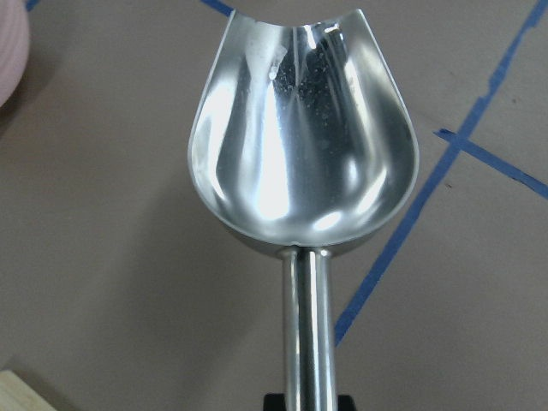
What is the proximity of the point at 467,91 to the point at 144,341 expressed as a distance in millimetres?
326

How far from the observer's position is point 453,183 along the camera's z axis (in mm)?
312

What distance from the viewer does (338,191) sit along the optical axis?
0.627ft

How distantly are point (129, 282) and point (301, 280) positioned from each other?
0.20 meters

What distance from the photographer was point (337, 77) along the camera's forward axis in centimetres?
20.9

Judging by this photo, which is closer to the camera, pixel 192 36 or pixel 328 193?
pixel 328 193

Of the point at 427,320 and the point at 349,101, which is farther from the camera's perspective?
the point at 427,320

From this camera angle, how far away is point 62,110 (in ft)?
1.12

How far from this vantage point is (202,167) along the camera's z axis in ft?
0.62

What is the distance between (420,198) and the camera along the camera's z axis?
310 mm

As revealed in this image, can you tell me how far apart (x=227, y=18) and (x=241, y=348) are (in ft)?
0.93

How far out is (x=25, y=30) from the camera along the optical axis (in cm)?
32.6

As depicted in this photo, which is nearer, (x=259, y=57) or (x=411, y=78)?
(x=259, y=57)

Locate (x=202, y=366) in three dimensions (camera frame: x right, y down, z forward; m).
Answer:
(-0.052, 0.117, 0.284)

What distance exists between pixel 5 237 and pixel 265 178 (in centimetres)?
24.4

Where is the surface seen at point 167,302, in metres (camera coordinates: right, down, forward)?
(-0.081, 0.074, 0.297)

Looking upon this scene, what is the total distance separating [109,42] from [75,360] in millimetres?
269

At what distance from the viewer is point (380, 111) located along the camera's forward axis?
7.96 inches

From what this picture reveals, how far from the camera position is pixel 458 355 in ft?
0.92

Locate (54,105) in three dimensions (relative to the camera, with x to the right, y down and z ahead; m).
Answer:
(-0.191, -0.085, 0.342)

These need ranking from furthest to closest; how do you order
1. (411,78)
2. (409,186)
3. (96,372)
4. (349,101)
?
(411,78) > (96,372) > (349,101) > (409,186)

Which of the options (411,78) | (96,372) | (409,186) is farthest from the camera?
(411,78)

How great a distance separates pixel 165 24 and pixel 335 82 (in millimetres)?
223
